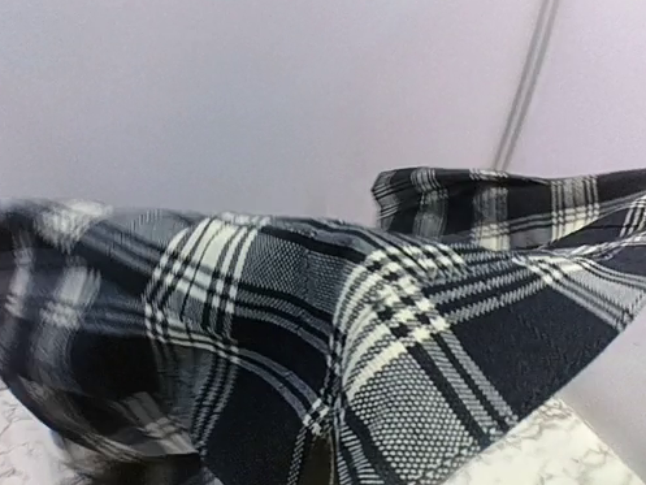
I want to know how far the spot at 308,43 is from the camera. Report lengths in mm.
It's about 563 mm away.
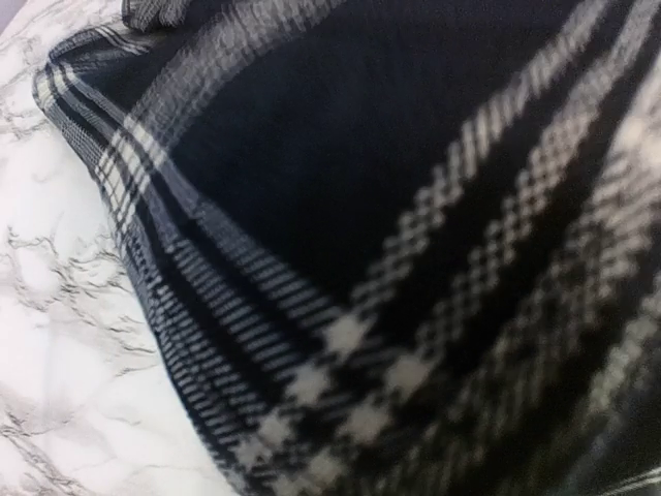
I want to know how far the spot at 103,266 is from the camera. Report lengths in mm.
It's about 151 mm away.
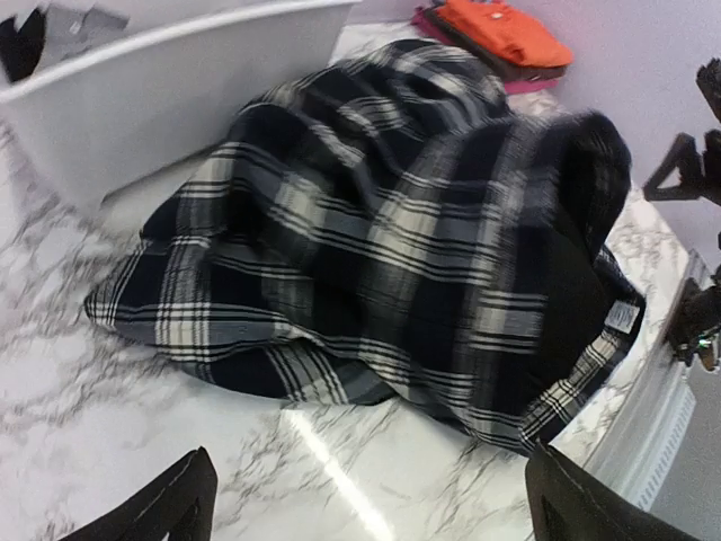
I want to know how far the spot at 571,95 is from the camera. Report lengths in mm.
It's about 663 mm away.
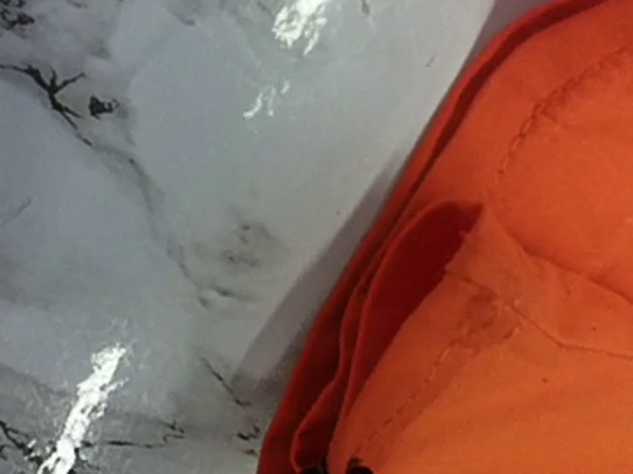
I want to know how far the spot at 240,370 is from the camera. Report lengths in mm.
It's about 111 mm away.
